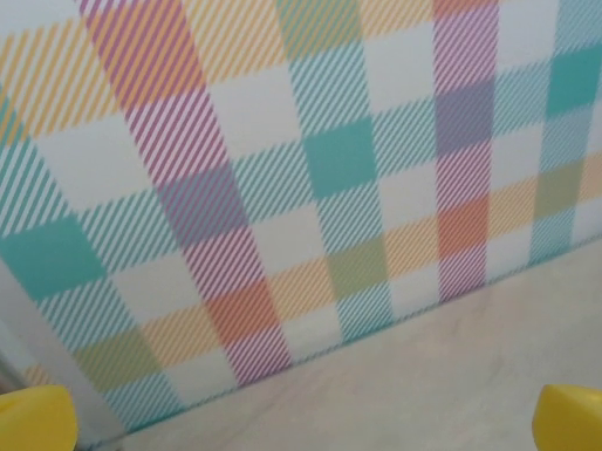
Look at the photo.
Operator: Looking at this photo, what's the depth of the spot at [519, 352]?
1) 63.8 cm
2) 119.5 cm
Robot: 1) 63.8 cm
Operator: From where this photo was taken, how far away is the spot at [286, 188]?
1) 37.4 cm
2) 83.6 cm
3) 55.9 cm
Robot: 3) 55.9 cm
Operator: Who's farther from the camera here, the spot at [164, 240] or the spot at [120, 28]?
1) the spot at [120, 28]
2) the spot at [164, 240]
Robot: 2) the spot at [164, 240]
Operator: How much further away from here is the spot at [508, 123] than the spot at [327, 19]?
1) 3.4 cm
2) 15.0 cm
3) 7.1 cm
4) 31.8 cm
Robot: 2) 15.0 cm
Operator: What depth would a depth sensor at the camera report for the spot at [171, 143]?
1) 71.7 cm
2) 48.5 cm
Robot: 2) 48.5 cm
Operator: So how far is the spot at [519, 352] from the spot at [286, 188]?
1) 25.3 cm
2) 40.1 cm
Robot: 2) 40.1 cm
